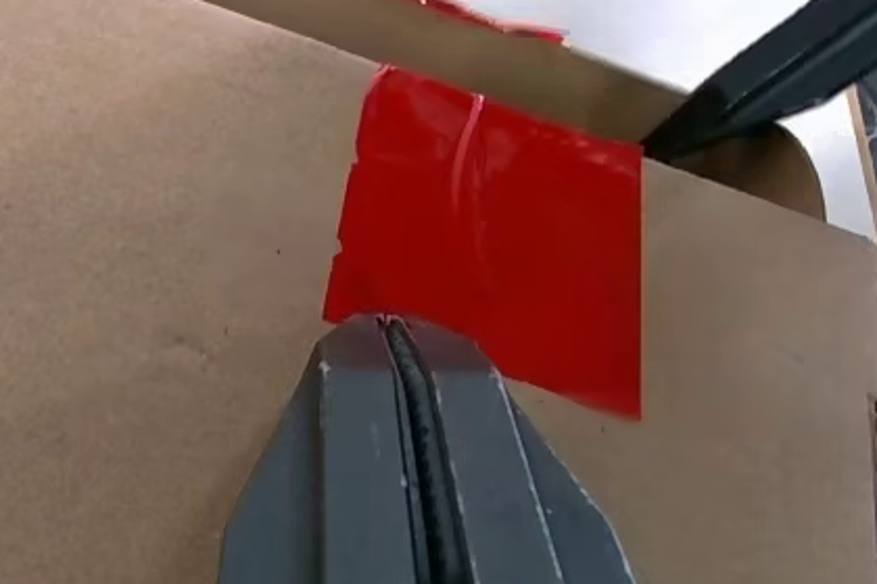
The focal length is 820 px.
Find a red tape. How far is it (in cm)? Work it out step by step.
Location: (491, 220)
Edge pixels: (347, 189), (639, 283)
Size in pixels = sqrt((639 - 347)**2 + (283 - 189)**2) = 307 px
Real size ~ 4.6 cm
Depth = focal length * real size / size in pixels = 820 * 4.6 / 307 = 12.3 cm
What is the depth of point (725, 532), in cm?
10.6
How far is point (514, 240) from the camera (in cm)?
12.0
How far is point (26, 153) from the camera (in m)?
0.107
